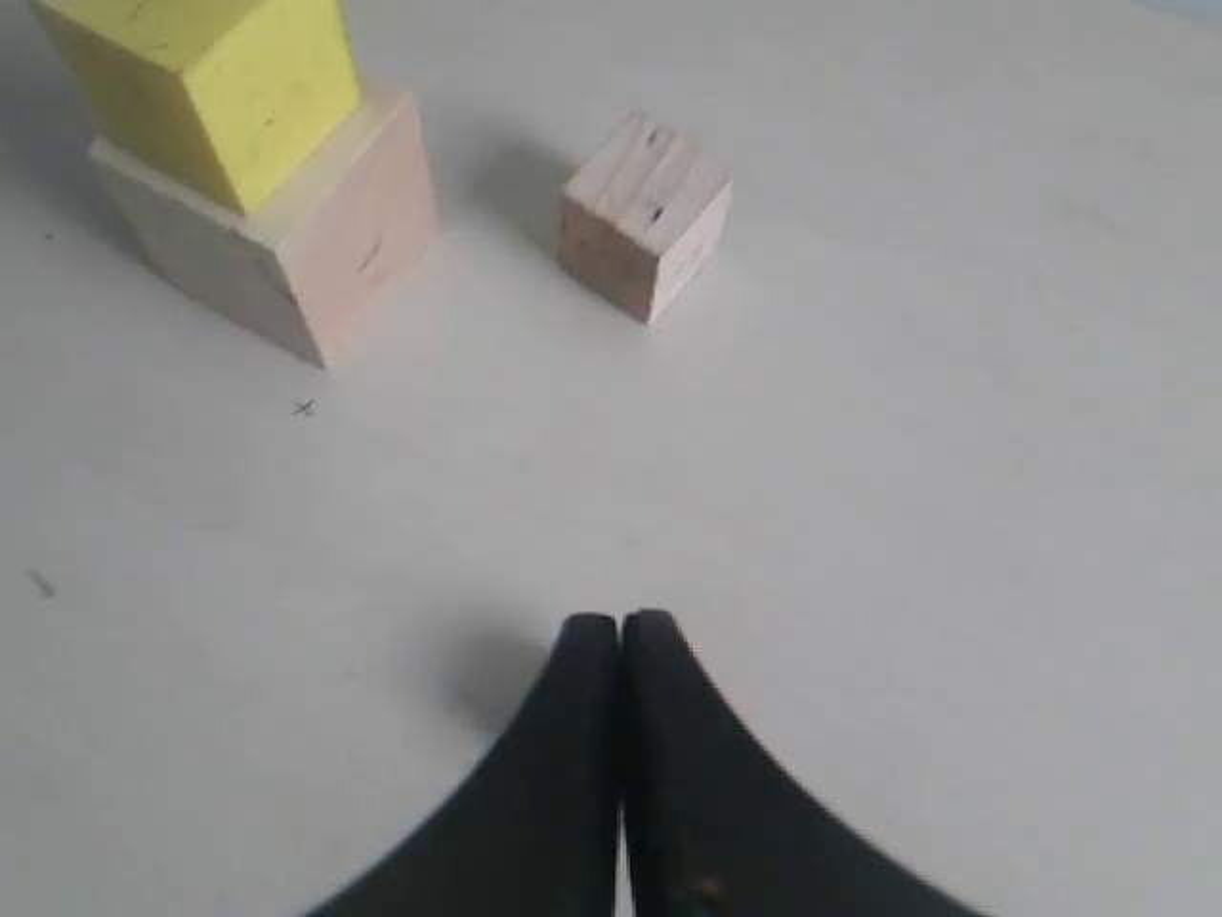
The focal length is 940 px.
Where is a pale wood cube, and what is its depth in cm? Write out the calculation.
Position in the image: (646, 205)
Opposite edges: (586, 283), (700, 147)
Apparent size = sqrt((700 - 586)^2 + (283 - 147)^2) = 177 px
Real size: about 7.1 cm
Distance = focal length * real size / apparent size = 940 * 7.1 / 177 = 37.7 cm
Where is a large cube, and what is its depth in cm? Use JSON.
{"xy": [298, 268], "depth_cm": 31.9}
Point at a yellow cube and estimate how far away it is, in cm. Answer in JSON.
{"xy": [218, 90], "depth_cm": 26.9}
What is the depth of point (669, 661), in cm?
10.0
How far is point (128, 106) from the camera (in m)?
0.288
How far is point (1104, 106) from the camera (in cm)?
44.9
